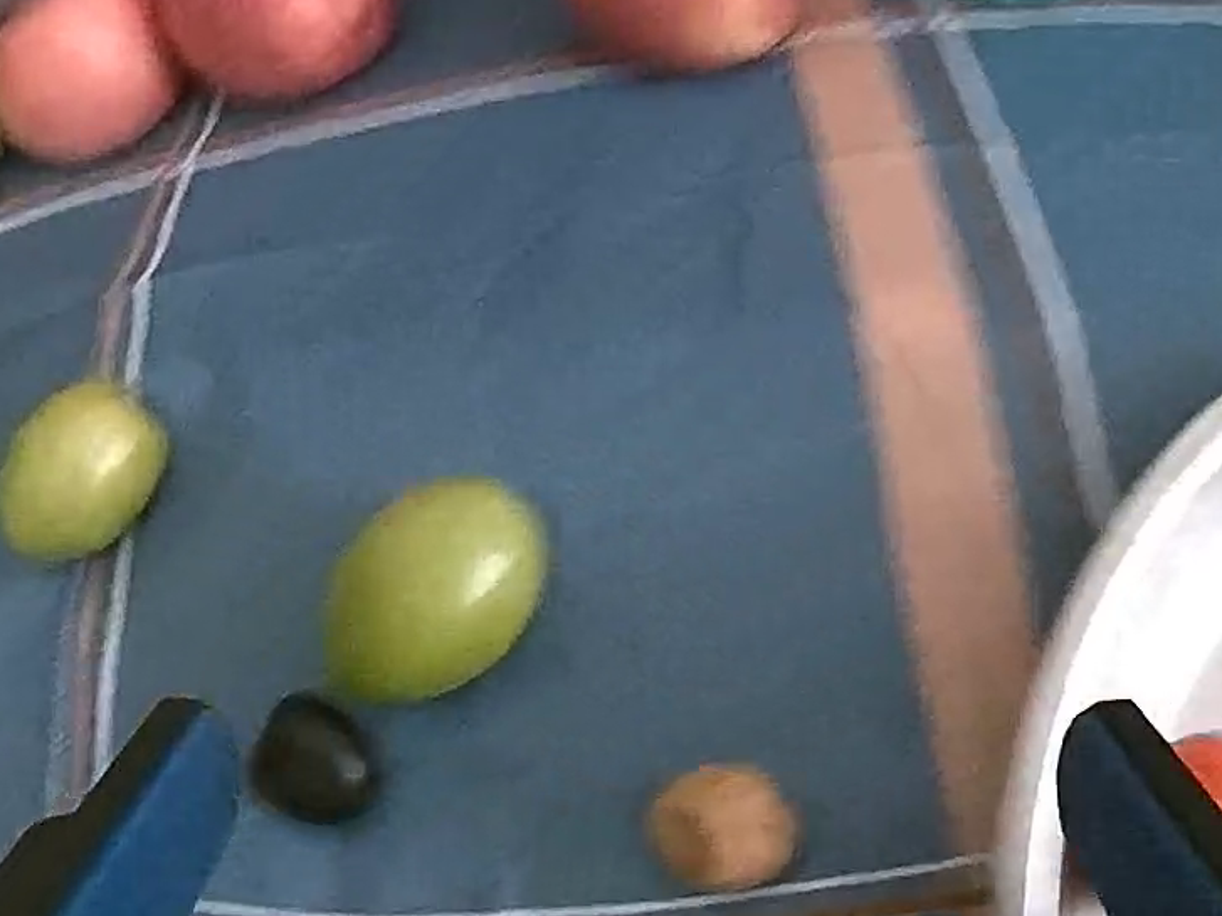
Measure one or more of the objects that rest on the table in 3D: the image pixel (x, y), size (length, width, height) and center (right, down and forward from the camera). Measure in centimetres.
- green fruit: [439, 585], [5.1, 3.2, 3.1], [-3.4, 3.1, 20.9] cm
- black oval fruit: [310, 763], [2.6, 2.5, 1.8], [-6.1, 6.6, 20.6] cm

